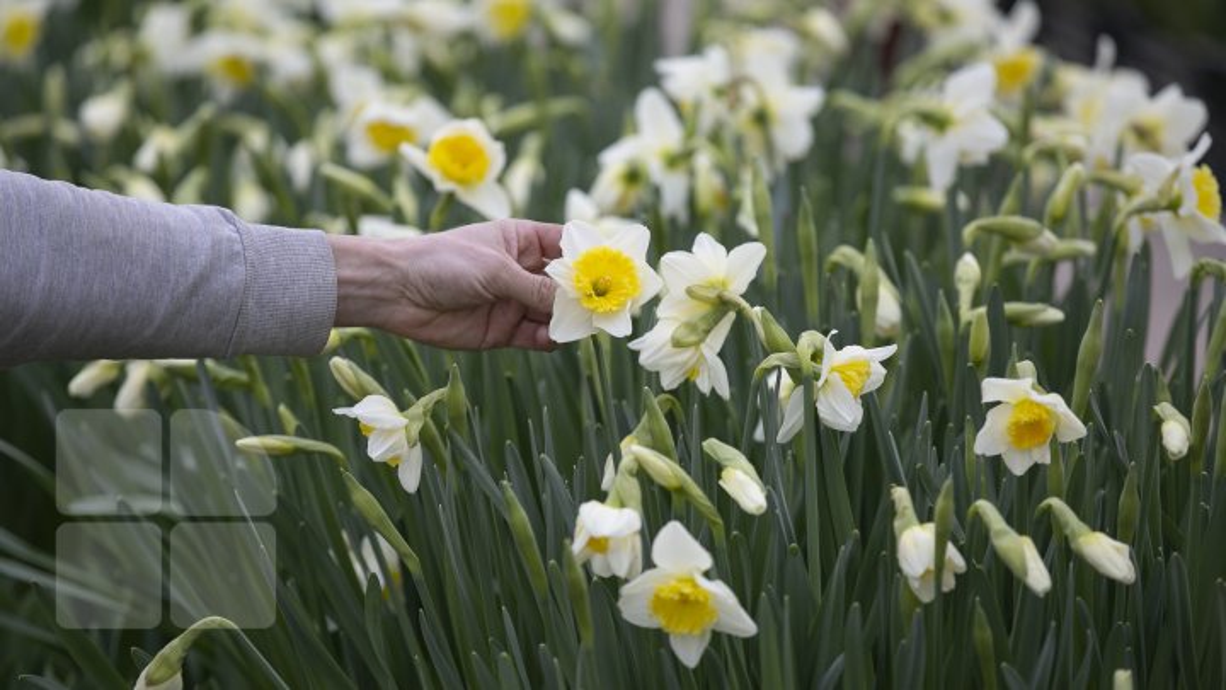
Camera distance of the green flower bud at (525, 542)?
The depth is 4.8 feet.
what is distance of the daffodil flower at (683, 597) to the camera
4.5 feet from the camera.
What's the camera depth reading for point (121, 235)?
4.9 feet from the camera.
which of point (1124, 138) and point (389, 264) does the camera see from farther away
Probably point (1124, 138).
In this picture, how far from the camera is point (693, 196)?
I'd say 6.8 feet.
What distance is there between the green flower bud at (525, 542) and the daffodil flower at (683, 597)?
Around 0.4 feet.
